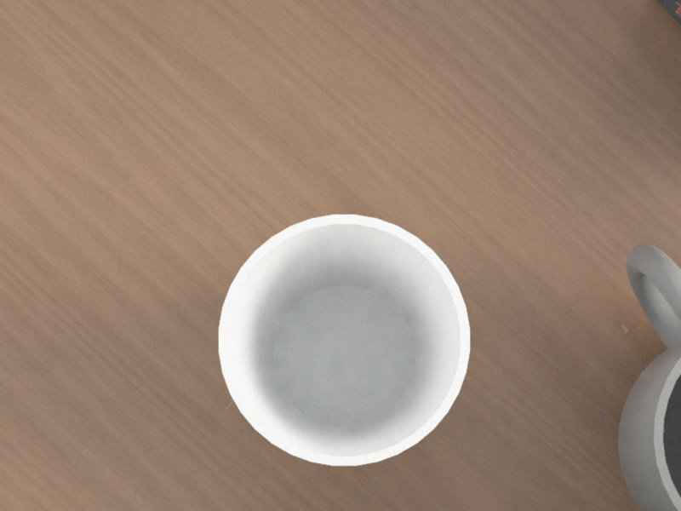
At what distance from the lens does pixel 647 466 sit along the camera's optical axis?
0.887m

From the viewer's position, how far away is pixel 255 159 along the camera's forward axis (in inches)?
38.54

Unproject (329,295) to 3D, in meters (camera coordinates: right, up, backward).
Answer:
(-0.004, -0.014, -0.970)

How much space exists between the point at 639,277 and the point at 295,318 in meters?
0.130

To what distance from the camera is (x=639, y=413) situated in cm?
90.9

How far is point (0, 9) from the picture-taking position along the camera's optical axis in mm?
984

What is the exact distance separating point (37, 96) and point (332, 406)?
0.519 feet

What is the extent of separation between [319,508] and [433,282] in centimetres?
12.4

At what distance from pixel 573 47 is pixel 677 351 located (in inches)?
5.53

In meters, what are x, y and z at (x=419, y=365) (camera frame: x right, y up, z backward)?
(0.028, -0.040, -0.953)

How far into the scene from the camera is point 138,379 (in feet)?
3.188

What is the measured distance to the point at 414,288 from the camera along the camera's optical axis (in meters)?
0.917

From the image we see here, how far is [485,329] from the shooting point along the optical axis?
3.194 feet

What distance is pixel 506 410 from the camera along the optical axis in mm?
971

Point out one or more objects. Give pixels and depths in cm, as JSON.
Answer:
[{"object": "cup", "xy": [344, 340], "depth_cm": 96.9}]

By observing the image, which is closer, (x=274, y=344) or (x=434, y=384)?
(x=434, y=384)

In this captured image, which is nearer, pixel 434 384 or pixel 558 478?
pixel 434 384

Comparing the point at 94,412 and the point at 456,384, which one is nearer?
the point at 456,384
